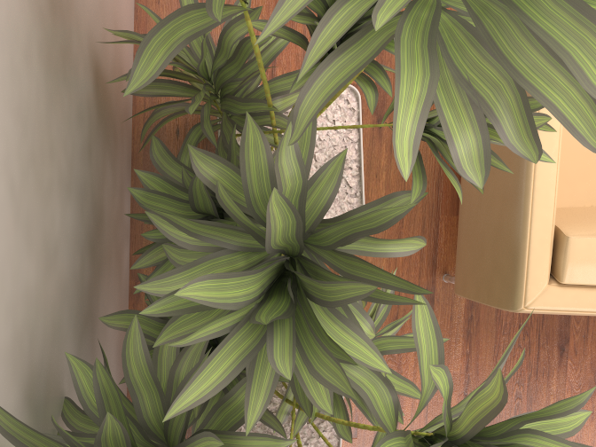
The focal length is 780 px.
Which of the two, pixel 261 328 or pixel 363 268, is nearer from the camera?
pixel 261 328

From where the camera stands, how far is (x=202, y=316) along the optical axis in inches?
55.0

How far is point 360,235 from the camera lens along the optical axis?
145cm

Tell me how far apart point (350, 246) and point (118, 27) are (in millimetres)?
1115

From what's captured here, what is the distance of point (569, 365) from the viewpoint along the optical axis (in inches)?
107

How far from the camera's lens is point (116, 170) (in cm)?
236

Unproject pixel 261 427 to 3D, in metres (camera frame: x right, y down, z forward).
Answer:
(-0.12, 0.63, 2.38)

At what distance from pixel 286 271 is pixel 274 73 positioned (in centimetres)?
135

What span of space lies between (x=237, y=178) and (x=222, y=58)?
52 centimetres

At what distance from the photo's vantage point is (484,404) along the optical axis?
51.3 inches

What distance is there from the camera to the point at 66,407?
5.61 feet

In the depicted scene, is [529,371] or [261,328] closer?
[261,328]

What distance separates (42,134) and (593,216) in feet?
4.51

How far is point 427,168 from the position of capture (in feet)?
8.84

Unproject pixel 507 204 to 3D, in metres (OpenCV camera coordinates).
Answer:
(0.55, -0.05, 2.03)

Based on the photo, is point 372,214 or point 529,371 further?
point 529,371

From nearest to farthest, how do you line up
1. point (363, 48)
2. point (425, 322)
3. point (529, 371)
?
1. point (363, 48)
2. point (425, 322)
3. point (529, 371)

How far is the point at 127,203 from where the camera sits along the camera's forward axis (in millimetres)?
2569

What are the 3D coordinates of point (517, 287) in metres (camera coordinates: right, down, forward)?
(0.55, 0.16, 1.93)

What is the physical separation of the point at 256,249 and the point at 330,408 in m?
0.34

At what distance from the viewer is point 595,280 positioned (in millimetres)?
1891

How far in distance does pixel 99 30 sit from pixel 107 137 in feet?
0.93

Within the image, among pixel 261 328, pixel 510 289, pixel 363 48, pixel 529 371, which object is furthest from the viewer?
pixel 529 371
